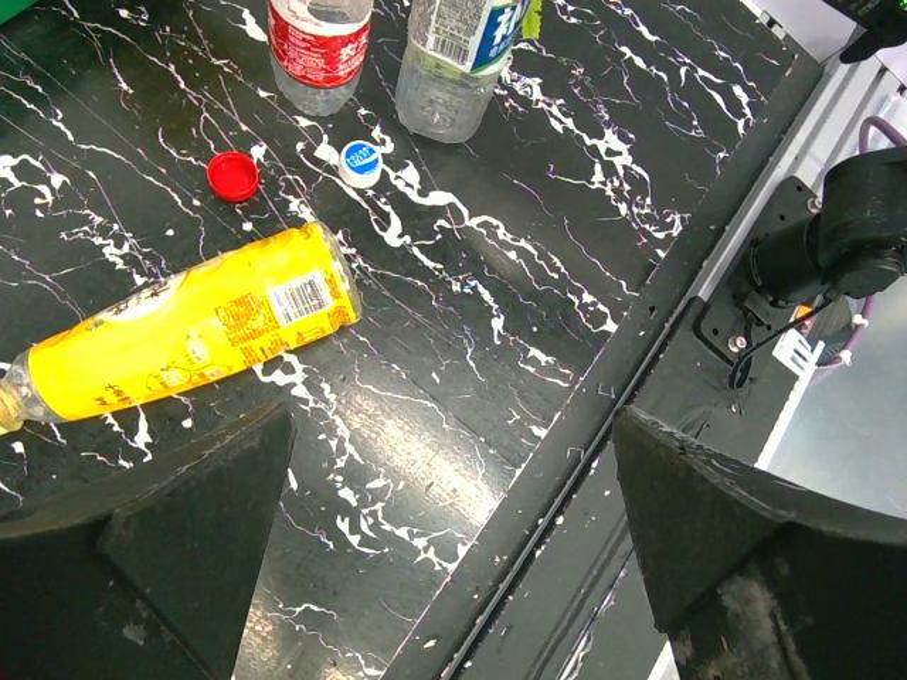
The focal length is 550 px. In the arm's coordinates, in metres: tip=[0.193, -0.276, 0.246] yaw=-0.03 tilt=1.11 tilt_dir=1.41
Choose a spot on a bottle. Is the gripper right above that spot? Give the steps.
Bottle: at (319, 36)
Spot straight below the gripper: (355, 450)
Error right in the picture ≈ -0.045 m
Error up in the picture ≈ 0.231 m
Picture right, in the arm's axes = (cos(yaw), sin(yaw)) = (cos(-0.03), sin(-0.03)) = (1.000, -0.030)
Picture up, in the arm's axes = (-sin(yaw), cos(yaw)) = (0.030, 1.000)
Move = error right × picture right + error up × picture up = -0.045 × (1.000, -0.030) + 0.231 × (0.030, 1.000) = (-0.038, 0.232) m
New position = tip + move = (0.193, -0.276) + (-0.038, 0.232) = (0.155, -0.044) m
Distance to move = √((-0.038)² + 0.232²) = 0.235 m
Lined up (within 0.02 m)? 0.235 ≥ 0.02, so no
